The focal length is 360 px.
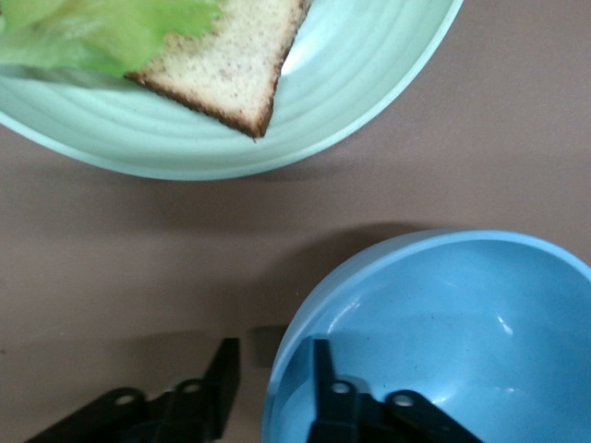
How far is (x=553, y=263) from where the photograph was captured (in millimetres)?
122

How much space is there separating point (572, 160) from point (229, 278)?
0.548 feet

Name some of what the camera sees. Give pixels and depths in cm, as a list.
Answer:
- bowl [443, 341]: 16.3 cm

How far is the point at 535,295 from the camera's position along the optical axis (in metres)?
0.140

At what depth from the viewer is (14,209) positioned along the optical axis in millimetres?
140

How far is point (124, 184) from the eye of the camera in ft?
0.470

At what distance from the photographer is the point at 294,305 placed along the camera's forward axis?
161 millimetres

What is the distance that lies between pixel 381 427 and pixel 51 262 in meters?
0.140

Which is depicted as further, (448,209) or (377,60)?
(448,209)

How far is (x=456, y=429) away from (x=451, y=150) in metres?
0.110

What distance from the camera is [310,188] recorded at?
0.498 ft

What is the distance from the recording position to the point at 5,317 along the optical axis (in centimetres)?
14.8

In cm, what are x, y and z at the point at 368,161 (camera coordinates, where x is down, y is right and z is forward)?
(-2.7, 3.0, 15.3)

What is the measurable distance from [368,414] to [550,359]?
0.299ft

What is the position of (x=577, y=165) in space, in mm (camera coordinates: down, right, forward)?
(-28, 131, 166)

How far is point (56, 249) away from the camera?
0.145 meters

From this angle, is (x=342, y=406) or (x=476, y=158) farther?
(x=476, y=158)

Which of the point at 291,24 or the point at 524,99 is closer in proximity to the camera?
the point at 291,24
